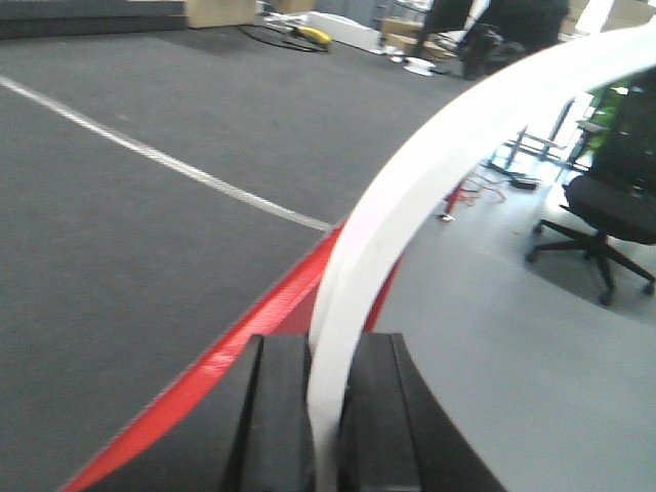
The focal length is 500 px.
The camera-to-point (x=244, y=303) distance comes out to 20.7 inches.
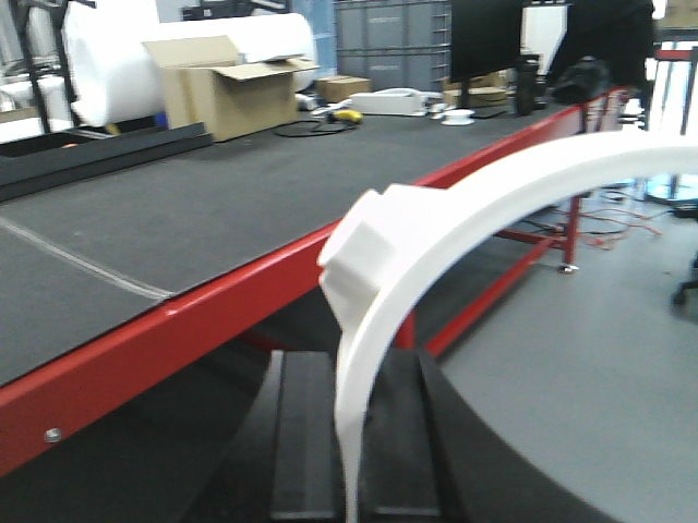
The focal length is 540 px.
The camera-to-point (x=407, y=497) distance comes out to 3.1 inches.
